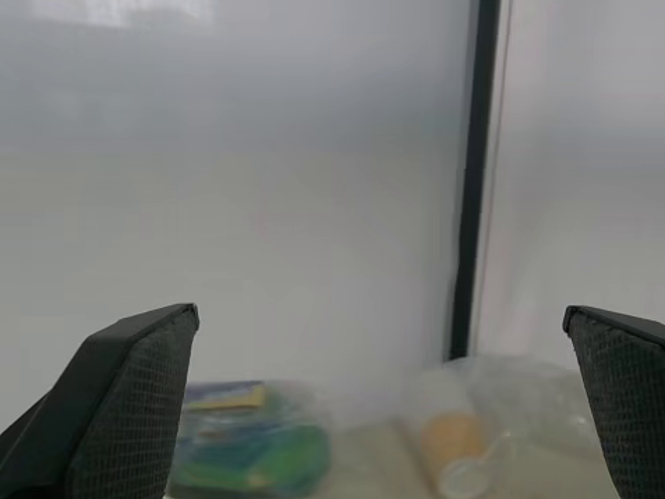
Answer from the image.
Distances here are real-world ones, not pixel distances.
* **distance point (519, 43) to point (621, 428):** 34.6 inches
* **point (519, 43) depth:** 33.7 inches
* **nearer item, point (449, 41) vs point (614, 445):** Point (614, 445)
